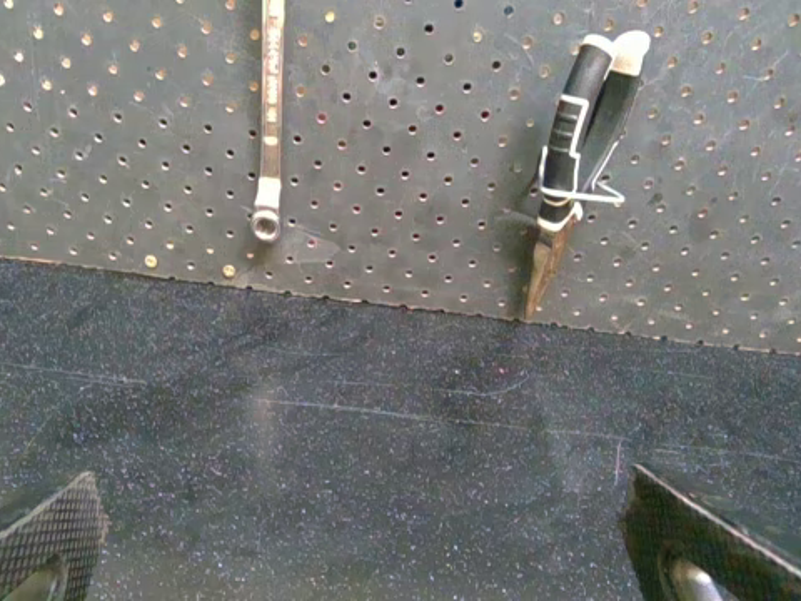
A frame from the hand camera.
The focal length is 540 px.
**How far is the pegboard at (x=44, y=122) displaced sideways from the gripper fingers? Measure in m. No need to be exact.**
left by 0.19

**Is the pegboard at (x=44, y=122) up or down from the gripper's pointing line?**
up

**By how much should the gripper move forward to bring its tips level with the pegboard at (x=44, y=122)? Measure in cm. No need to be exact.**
24

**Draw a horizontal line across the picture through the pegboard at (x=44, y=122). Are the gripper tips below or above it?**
below

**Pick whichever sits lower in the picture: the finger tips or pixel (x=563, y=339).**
the finger tips

